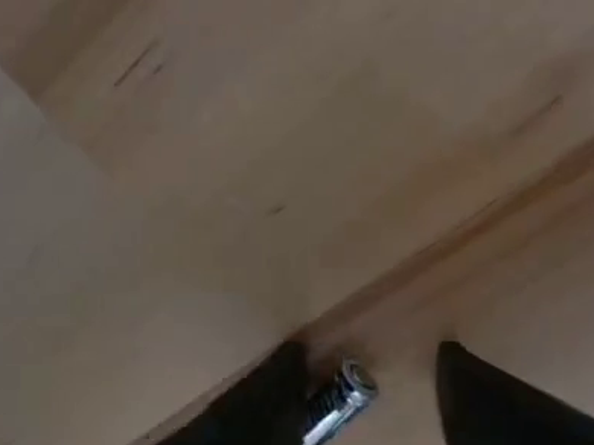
Range to the small battery seen at 344,396?

The small battery seen at 344,396 sits about 0.108 m away.

Distance and direction, both horizontal and vertical, from the gripper's aim to the small battery seen at 344,396?

Go 0.005 m to the left and 0.006 m down.

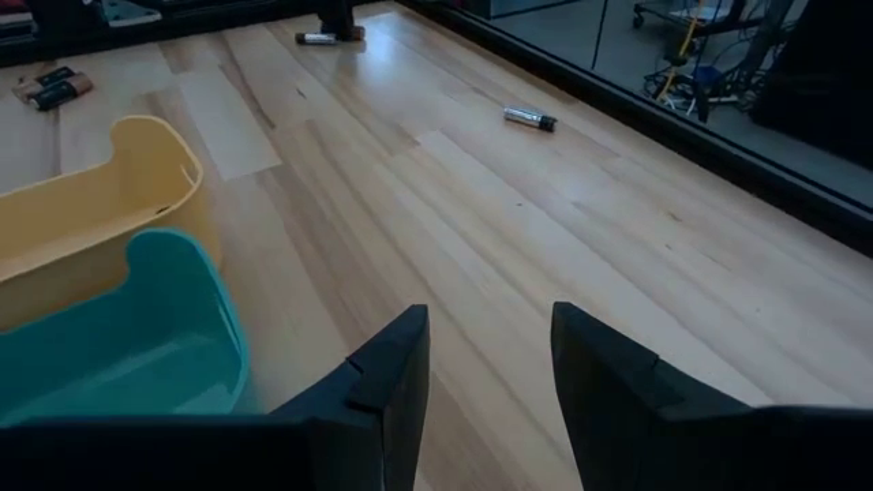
Range to the teal tray seen at 138,353?

The teal tray seen at 138,353 sits about 0.196 m away.

Distance and direction, both horizontal and vertical, from the gripper's aim to the teal tray seen at 138,353?

Go 0.144 m to the left and 0.057 m down.

